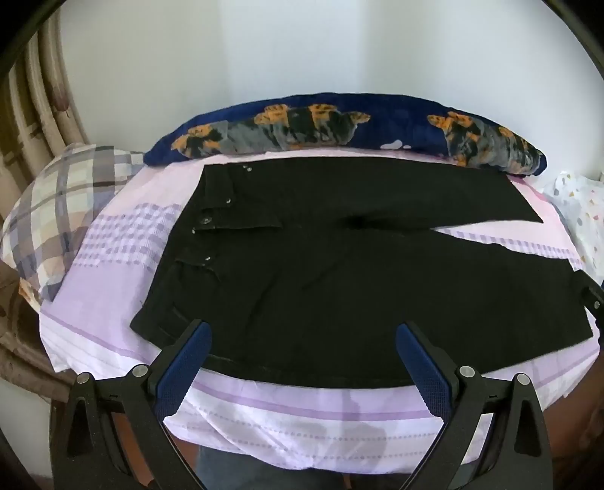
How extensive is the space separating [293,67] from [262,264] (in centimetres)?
49.9

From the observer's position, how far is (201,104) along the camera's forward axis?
516 mm

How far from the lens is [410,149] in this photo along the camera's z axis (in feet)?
1.520

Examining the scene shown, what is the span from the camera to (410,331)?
0.310 ft

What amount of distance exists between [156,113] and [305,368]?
79.0 cm

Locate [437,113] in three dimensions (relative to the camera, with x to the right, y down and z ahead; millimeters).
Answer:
(298, -311, 377)

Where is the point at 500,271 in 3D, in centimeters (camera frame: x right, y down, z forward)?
(29.9, 2.5, 25.3)

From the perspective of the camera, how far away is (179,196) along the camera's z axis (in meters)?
0.384

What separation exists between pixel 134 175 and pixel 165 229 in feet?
1.075

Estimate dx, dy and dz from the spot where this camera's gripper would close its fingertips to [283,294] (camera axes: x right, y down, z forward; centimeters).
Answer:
(-2.0, 0.9, 12.0)

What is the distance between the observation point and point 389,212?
299 millimetres

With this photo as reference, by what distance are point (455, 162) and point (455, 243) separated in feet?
0.992

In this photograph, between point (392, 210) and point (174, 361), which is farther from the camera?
point (392, 210)

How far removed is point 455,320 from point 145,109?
0.917 metres

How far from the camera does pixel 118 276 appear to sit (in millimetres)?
266

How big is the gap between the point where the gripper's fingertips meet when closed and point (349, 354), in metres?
0.111

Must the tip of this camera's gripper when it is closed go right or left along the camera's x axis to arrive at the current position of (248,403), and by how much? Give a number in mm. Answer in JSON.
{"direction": "left", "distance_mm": 51}

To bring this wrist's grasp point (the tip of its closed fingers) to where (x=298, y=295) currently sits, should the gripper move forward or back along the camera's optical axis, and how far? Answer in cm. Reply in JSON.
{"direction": "forward", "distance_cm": 12.0}

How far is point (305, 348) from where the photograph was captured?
0.704 ft

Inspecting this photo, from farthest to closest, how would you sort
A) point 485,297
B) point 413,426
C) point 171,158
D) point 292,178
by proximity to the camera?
point 171,158 → point 292,178 → point 485,297 → point 413,426

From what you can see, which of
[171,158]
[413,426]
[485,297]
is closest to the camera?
[413,426]

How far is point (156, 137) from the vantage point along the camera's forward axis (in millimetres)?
591

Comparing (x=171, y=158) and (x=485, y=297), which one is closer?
(x=485, y=297)

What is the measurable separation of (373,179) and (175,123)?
0.612 m

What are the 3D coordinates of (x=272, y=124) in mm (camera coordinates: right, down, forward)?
(-61, -270, 424)

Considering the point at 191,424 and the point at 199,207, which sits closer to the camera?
the point at 191,424

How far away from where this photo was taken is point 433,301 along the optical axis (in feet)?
0.781
